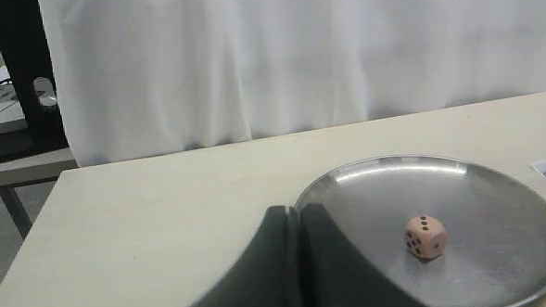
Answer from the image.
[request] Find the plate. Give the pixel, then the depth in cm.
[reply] (501, 212), 46.2 cm
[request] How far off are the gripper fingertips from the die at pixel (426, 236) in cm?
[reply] 30.7 cm
